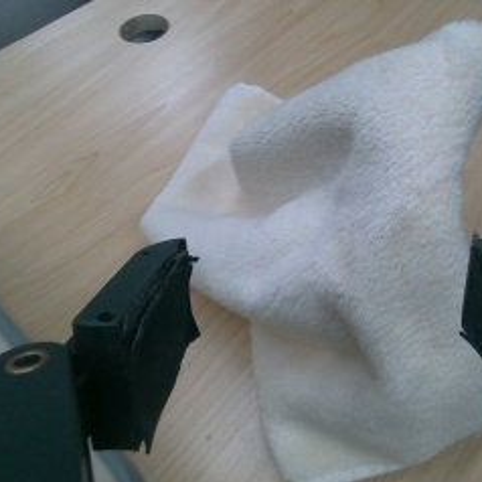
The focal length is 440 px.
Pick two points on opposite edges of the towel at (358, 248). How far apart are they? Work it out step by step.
Physical size ≈ 17.7 cm
Edge pixels: (311, 87), (420, 460)
Size in pixels = √((420 − 311)² + (460 − 87)²) = 389 px
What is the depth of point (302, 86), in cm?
38.2
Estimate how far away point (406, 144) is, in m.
0.164
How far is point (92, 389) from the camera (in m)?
0.070
